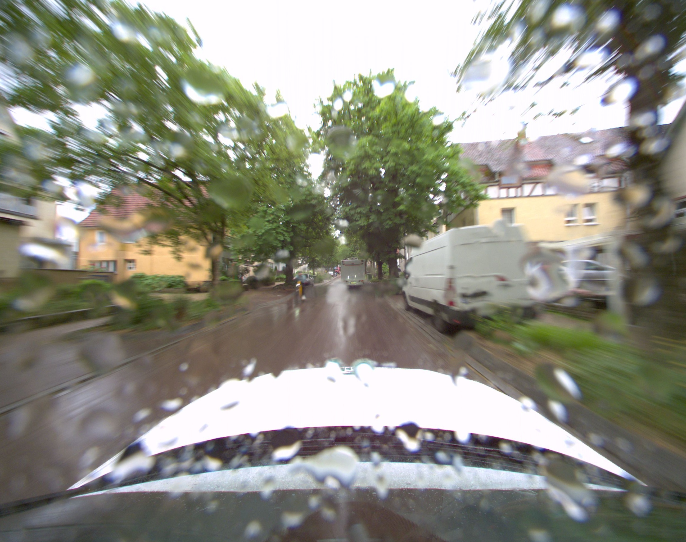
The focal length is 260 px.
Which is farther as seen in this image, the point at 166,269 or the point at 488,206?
the point at 166,269

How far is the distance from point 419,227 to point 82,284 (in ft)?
70.7

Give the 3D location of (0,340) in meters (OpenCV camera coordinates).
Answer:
(-8.11, 1.63, 5.99)

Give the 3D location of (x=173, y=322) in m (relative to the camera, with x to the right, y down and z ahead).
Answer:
(-4.82, 1.45, 7.08)

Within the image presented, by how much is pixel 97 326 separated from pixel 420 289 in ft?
28.4

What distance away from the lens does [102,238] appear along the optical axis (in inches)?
860

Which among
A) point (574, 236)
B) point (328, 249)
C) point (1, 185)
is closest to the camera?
point (1, 185)

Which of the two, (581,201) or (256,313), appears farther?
(581,201)

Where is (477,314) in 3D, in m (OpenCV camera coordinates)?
(2.79, 0.94, 5.51)

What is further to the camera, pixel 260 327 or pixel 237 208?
pixel 237 208

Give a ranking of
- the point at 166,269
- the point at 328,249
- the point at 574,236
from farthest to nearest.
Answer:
the point at 328,249 > the point at 166,269 > the point at 574,236

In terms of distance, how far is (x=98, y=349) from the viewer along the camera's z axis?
5.26 metres

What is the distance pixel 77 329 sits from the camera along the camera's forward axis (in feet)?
23.1

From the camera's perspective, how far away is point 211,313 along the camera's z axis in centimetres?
842

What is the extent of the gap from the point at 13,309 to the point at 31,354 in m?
3.42

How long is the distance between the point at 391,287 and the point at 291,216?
9.22 m

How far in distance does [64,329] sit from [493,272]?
11.1 m

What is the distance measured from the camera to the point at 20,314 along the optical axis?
7.00 m

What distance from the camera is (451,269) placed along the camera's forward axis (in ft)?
18.6

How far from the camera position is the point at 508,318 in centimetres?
517

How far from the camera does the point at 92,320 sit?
8.19 metres

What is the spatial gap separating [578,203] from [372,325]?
16.7 m

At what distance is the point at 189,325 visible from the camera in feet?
23.0
